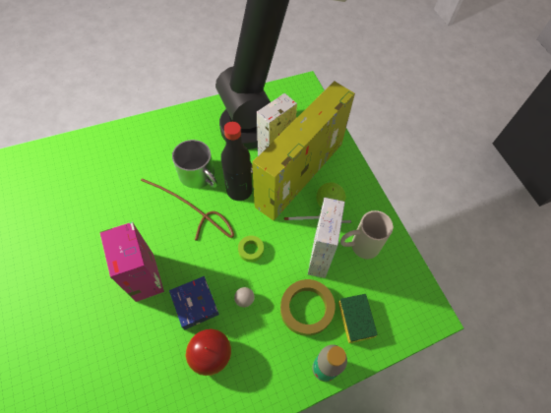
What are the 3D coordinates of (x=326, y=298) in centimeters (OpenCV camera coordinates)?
(10.5, 19.0, 85.2)

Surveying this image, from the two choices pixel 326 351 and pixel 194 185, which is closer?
pixel 326 351

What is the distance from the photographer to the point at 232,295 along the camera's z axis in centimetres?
87.9

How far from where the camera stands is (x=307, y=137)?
0.84 m

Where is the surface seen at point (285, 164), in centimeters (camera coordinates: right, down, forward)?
(2.1, -8.0, 80.6)

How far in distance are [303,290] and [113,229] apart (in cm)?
38.5

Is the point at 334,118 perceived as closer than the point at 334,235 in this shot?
No

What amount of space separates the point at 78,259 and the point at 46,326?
0.14 meters

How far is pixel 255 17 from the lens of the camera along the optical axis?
773 mm

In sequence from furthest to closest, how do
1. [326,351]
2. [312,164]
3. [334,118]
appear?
[312,164]
[334,118]
[326,351]

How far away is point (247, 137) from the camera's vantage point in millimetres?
1026

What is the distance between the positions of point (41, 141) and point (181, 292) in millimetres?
524

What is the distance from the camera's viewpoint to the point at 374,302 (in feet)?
2.86

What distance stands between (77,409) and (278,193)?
53.3 cm

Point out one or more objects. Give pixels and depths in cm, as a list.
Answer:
- box (326,237): 73.9 cm
- sponge (357,318): 82.9 cm

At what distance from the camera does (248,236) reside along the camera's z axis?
0.92 m

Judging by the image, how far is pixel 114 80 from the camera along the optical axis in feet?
7.86

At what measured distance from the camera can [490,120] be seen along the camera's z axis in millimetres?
2338
